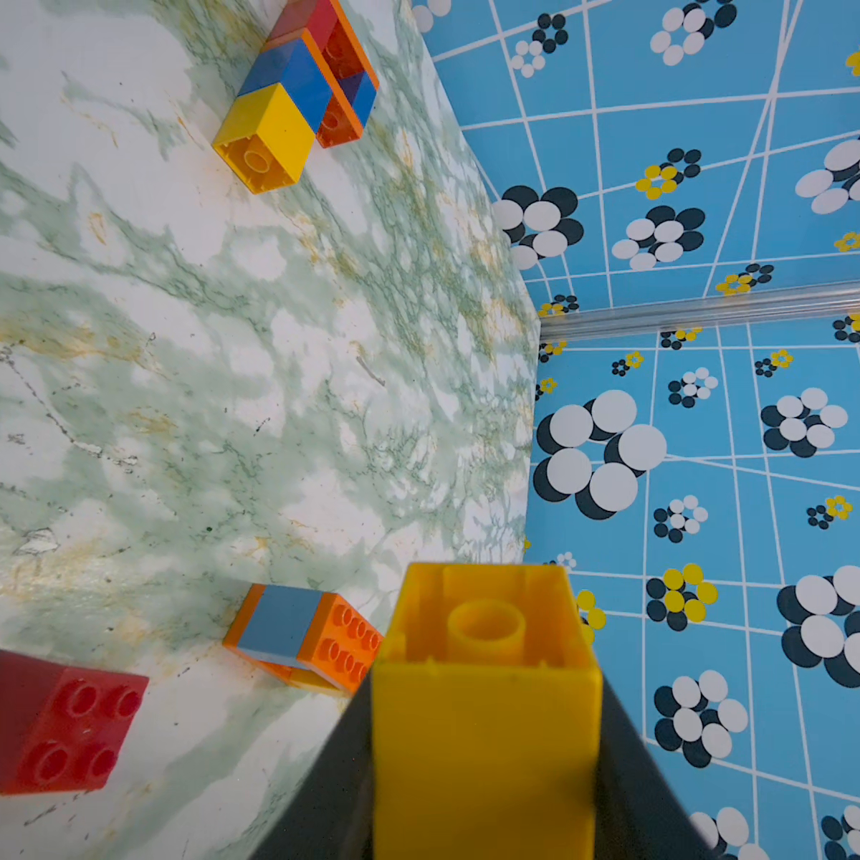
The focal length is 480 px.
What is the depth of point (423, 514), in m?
0.469
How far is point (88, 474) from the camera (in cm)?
19.7
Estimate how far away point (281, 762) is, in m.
0.287
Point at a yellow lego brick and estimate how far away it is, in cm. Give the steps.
Location: (486, 682)
Edge pixels: (373, 712), (600, 712)
Apparent size = 600 − 373 = 227 px
True size ≈ 3.2 cm
Distance = focal length × true size / apparent size = 480 × 3.2 / 227 = 6.8 cm
